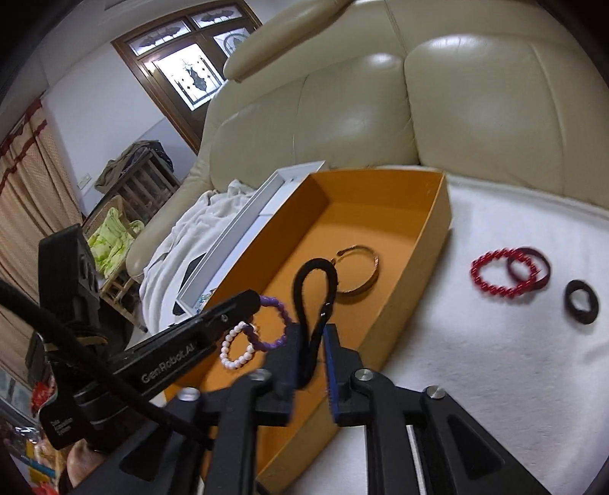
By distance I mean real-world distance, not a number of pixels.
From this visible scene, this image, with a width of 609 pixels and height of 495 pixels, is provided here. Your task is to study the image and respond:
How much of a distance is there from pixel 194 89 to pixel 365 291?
3.30 metres

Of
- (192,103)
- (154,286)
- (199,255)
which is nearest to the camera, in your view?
(199,255)

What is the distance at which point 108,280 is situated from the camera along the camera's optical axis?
3.629 feet

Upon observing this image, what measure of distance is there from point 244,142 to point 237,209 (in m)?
0.21

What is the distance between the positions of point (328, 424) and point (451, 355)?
0.353 ft

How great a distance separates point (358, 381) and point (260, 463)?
18.6 cm

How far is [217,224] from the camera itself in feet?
1.78

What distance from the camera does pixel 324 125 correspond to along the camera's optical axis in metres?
0.39

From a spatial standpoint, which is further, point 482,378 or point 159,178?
point 159,178

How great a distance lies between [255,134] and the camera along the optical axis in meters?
0.53

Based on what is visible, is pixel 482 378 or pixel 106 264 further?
pixel 106 264

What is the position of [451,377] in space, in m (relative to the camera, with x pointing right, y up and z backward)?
(0.108, -0.082, -0.139)

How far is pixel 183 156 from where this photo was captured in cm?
225.0

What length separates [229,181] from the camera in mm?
670

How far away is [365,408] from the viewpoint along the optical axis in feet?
0.22

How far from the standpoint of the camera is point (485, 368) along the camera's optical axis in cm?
12.7

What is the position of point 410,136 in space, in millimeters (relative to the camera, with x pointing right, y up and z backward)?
(171, 221, -319)

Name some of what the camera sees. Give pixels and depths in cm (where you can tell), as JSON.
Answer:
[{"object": "orange box", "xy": [438, 229], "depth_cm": 18.0}, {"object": "red bead bracelet", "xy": [499, 278]}, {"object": "black hair tie", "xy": [316, 289]}, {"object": "white towel", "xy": [495, 362], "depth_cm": 12.4}, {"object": "purple bead bracelet", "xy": [272, 324]}]
